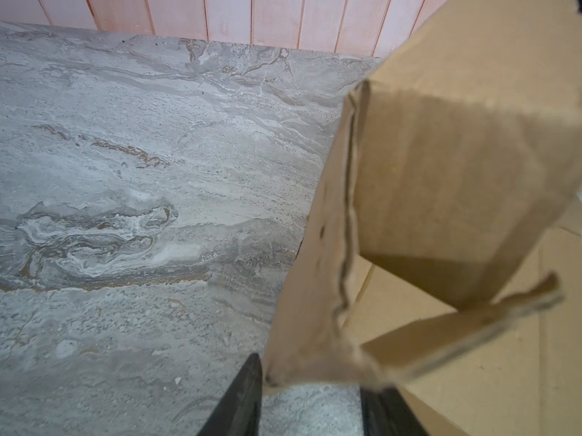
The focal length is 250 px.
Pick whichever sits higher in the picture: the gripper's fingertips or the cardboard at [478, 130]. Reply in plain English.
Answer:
The cardboard at [478, 130] is higher in the picture.
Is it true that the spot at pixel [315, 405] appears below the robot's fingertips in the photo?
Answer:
Yes.
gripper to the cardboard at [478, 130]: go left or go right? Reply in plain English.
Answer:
Horizontally, the cardboard at [478, 130] is offset from the gripper to the right.
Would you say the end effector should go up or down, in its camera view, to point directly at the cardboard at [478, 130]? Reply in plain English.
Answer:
In the wrist camera image, pointing straight at the cardboard at [478, 130] requires the gripper to move up.
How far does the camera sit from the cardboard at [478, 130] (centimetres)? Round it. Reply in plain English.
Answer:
The distance from the camera to the cardboard at [478, 130] is 5 cm.
